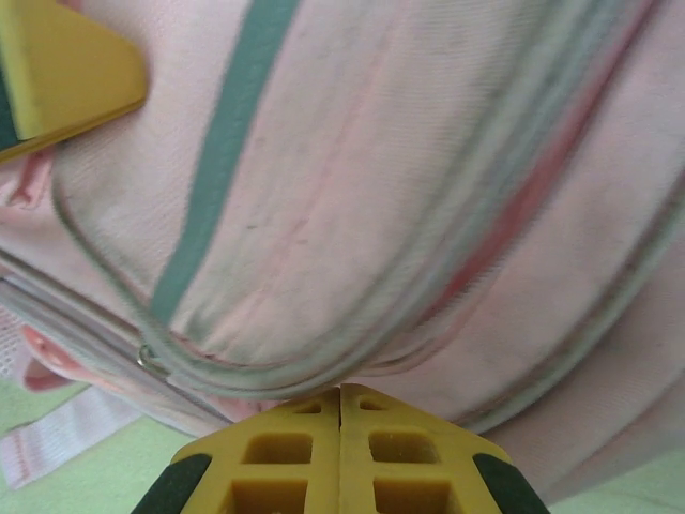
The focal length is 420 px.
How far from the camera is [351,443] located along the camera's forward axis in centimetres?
6.7

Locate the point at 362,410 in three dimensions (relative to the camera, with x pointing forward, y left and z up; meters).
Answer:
(0.079, -0.004, -0.029)

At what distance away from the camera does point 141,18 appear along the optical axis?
0.389ft

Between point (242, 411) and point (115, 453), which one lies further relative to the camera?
point (115, 453)

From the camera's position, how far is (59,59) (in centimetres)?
10.2

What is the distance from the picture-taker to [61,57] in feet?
0.337

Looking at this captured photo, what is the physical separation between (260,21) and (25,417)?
8.67 inches

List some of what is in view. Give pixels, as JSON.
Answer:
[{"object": "pale pocket", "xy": [353, 182]}]

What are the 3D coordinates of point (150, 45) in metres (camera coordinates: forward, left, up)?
(0.119, 0.054, 0.059)

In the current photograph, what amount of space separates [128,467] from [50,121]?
15.8 cm

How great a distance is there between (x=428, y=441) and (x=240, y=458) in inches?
1.20

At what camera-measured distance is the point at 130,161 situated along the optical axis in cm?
12.1

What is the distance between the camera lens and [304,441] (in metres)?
0.072

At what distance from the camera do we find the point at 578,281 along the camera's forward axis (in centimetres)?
9.3

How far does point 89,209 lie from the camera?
125 millimetres

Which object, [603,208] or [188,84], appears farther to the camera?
[188,84]

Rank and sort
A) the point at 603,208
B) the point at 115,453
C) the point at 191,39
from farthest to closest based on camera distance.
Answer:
the point at 115,453 > the point at 191,39 > the point at 603,208

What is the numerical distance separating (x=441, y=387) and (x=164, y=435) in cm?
14.4
